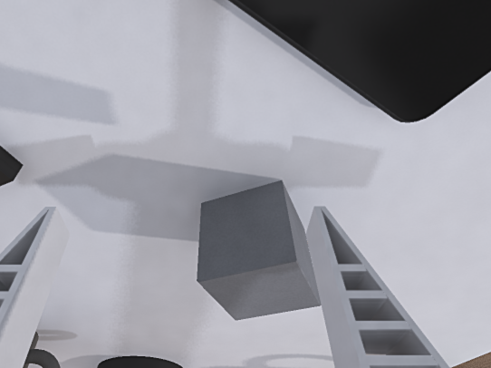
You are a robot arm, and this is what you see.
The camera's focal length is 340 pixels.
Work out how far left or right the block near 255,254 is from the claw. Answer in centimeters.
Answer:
Approximately 2.6 cm right.
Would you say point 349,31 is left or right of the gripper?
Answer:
Right, judging by the image.
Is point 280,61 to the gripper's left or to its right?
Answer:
Easy: right.
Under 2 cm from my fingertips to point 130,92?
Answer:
no
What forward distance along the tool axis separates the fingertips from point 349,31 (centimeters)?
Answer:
3.3 cm more.
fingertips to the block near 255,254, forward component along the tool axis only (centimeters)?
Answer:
0.5 cm or so.
